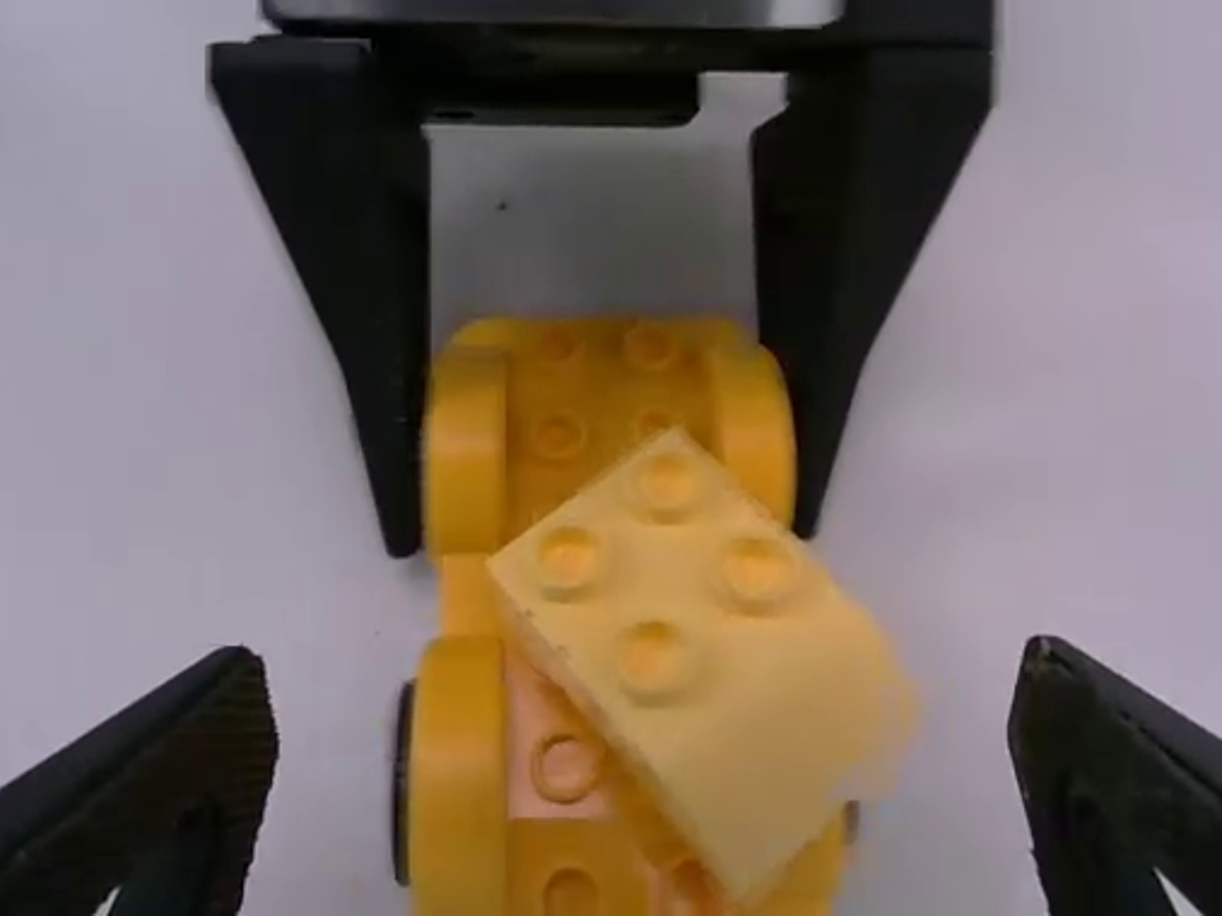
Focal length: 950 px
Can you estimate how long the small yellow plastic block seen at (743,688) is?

4.9 centimeters

